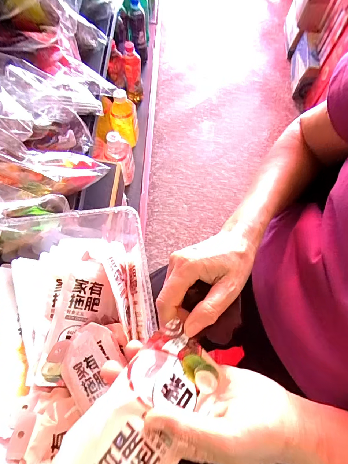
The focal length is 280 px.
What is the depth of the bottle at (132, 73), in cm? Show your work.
Edge pixels: (131, 41), (135, 104)
Physical size ~ 22.6 cm
Apparent size = sqrt((135 - 131)**2 + (104 - 41)**2) = 63 px
Depth = focal length * physical size / apparent size = 280 * 22.6 / 63 = 100.4 cm
